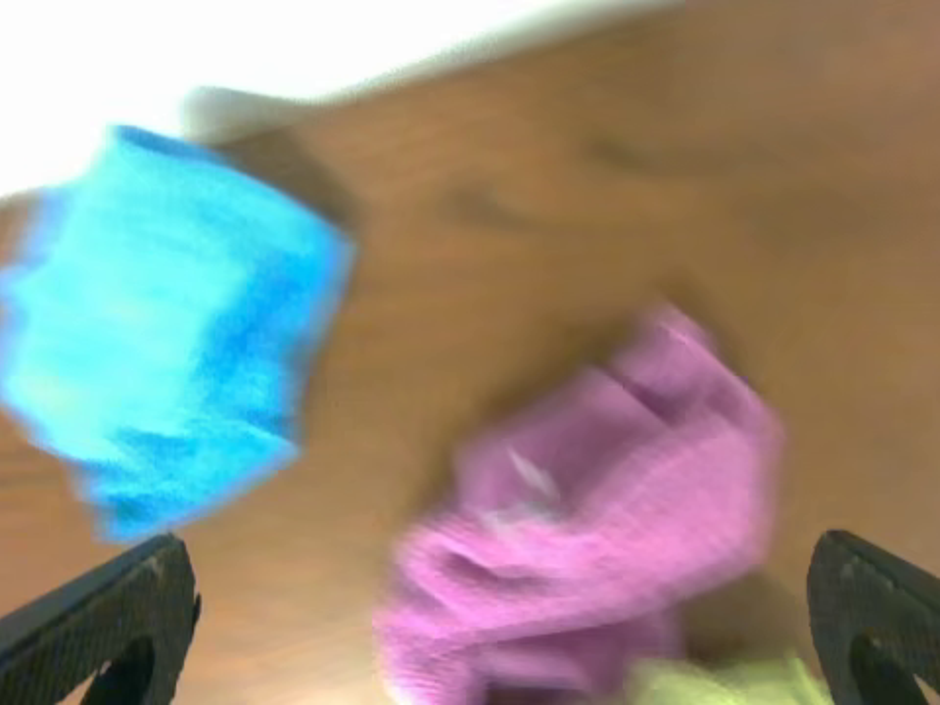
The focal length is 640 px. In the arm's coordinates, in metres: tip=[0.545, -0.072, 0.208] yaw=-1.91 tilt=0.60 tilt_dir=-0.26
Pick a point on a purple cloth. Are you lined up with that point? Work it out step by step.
Purple cloth: pixel (604, 519)
Spot straight below the gripper: (514, 505)
Offset right in the picture ≈ 0.034 m
Offset up in the picture ≈ -0.004 m
Picture right, in the arm's axes = (cos(yaw), sin(yaw)) = (cos(-1.91), sin(-1.91)) = (-0.333, -0.943)
Picture up, in the arm's axes = (-sin(yaw), cos(yaw)) = (0.943, -0.333)
Move = offset right · picture right + offset up · picture up = 0.034 · (-0.333, -0.943) + (-0.004) · (0.943, -0.333) = (-0.015, -0.031) m
Goal = tip + move = (0.545, -0.072) + (-0.015, -0.031) = (0.530, -0.103) m
Distance to move = √((-0.015)² + (-0.031)²) = 0.034 m
Lined up (within 0.02 m)? 0.034 ≥ 0.02, so no
